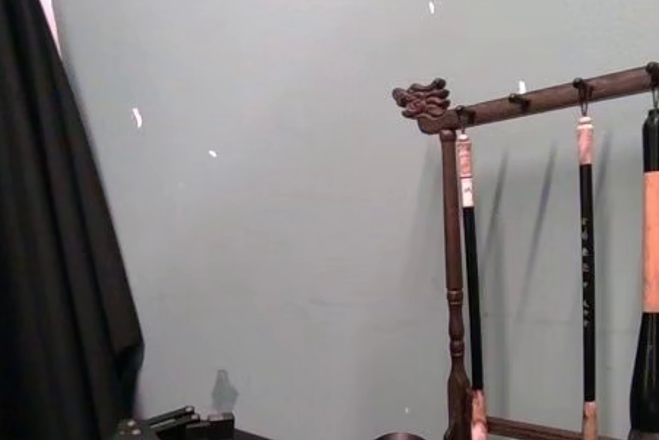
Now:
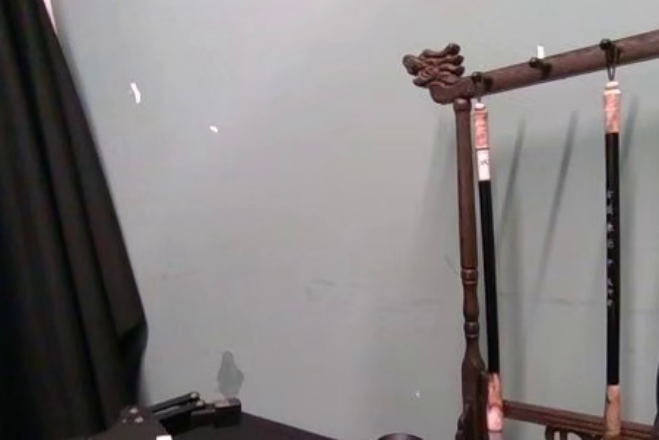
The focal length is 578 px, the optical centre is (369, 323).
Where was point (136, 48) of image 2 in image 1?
[139, 75]
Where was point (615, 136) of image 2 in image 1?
[589, 167]
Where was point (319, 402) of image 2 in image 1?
[311, 419]
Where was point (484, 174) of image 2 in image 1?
[468, 201]
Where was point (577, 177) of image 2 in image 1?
[557, 204]
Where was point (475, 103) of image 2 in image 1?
[459, 134]
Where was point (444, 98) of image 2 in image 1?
[431, 129]
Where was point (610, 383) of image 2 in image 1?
[586, 400]
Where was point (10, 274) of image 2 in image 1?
[11, 291]
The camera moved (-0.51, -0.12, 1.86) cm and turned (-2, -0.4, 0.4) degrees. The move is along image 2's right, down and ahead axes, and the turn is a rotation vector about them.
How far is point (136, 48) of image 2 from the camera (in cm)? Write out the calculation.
Match in image 1: (139, 75)
Lens distortion: small
Without the rotation = (139, 75) rotated by (2, 0.4, -0.4) degrees = (138, 53)
Shift in y = 53 - 48 = 5 px, too small to triangulate
Estimated depth ~ 77.5 cm
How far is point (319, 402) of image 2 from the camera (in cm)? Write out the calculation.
Match in image 1: (311, 419)
Lens distortion: small
Without the rotation = (311, 419) rotated by (2, 0.4, -0.4) degrees = (316, 399)
Shift in x = 316 - 319 = -3 px, too small to triangulate
Estimated depth ~ 67.1 cm
